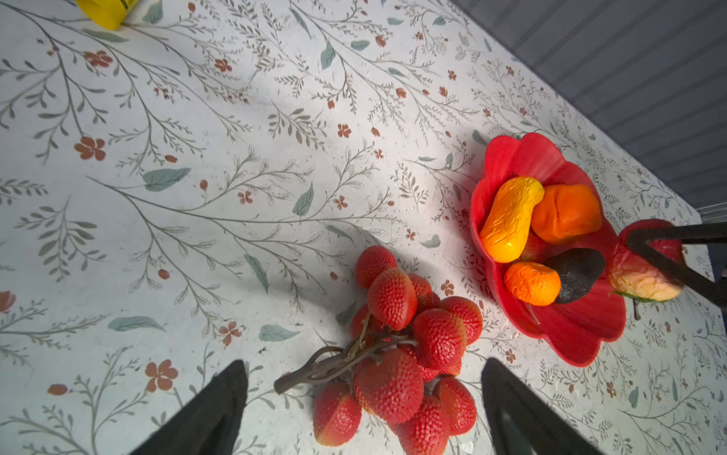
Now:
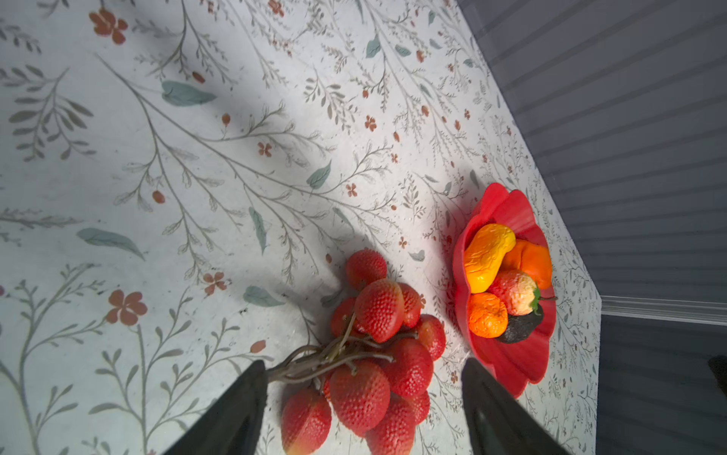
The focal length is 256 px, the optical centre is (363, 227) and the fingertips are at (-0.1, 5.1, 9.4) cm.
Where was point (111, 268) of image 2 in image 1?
[141, 345]
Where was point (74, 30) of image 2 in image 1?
[66, 164]
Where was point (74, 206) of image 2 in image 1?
[100, 304]
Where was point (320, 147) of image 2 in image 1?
[298, 174]
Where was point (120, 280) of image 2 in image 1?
[150, 354]
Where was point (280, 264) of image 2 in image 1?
[286, 297]
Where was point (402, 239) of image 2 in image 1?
[409, 231]
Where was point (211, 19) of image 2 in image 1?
[168, 103]
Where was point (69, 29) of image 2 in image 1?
[63, 165]
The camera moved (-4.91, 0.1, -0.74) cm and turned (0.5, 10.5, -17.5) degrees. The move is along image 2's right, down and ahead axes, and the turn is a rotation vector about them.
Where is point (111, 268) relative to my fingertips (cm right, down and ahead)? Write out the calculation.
Match in image 1: (141, 345)
Lens distortion: small
Without the rotation = (141, 345) rotated by (-0.5, -10.5, 17.5) degrees = (7, 278)
Disparity in x = 7 - 111 = -104 px
Pixels from centre = 7 - 363 = -356 px
Depth = (focal length * move right - pixels from centre * move ahead) / disparity = (256 * (-4.91) - (-356) * (-0.74)) / (-104) = (-1256.96 - 263.44) / (-104) = -1520.4 / (-104) = 14.6 cm
Right of the camera = (x - centre x) * depth / focal length = (111 - 363) * 14.6 / 256 = -14.4 cm
Down from the camera = (y - centre y) * depth / focal length = (268 - 227) * 14.6 / 256 = 2.3 cm
From the fingertips = (right, down, depth) - fingertips = (-14.4, 2.3, 14.6) - (-0.1, 5.1, 9.4) = (-14.3, -2.8, 5.2) cm
Between the fingers? no
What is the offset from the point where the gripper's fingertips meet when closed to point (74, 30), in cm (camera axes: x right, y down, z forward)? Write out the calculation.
Match in image 1: (66, 164)
Lens distortion: small
Without the rotation = (66, 164) rotated by (-0.5, -10.5, 17.5) degrees = (-26, 31)
Disparity in x = -26 - 74 = -100 px
Pixels from centre = -26 - 363 = -389 px
Depth = (focal length * move right - pixels from centre * move ahead) / disparity = (256 * (-4.91) - (-389) * (-0.74)) / (-100) = (-1256.96 - 287.86) / (-100) = -1544.82 / (-100) = 15.4 cm
Right of the camera ~ -17.5 cm
Down from the camera ~ -11.1 cm
From the fingertips = (right, down, depth) - fingertips = (-17.5, -11.1, 15.4) - (-0.1, 5.1, 9.4) = (-17.4, -16.2, 6.0) cm
Between the fingers? no
